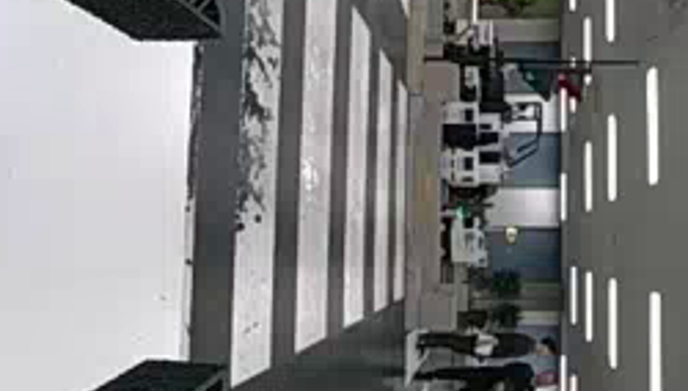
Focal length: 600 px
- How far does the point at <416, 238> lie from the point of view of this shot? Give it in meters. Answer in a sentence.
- From the viewpoint of this photo, the point at <416, 238> is 7.012 m away.
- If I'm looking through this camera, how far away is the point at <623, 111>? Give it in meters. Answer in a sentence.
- Relative to the camera, the point at <623, 111> sits at a depth of 7.518 m.
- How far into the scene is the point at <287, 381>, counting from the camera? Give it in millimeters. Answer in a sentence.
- The camera sees the point at <287, 381> at a depth of 3057 mm.
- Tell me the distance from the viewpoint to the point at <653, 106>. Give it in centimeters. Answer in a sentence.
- Along the camera's viewing axis, the point at <653, 106> is 591.9 cm out.
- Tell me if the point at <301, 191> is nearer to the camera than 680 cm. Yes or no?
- yes
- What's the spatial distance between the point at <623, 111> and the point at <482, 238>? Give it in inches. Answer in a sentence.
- distance from the point at <623, 111> to the point at <482, 238> is roughly 124.4 in
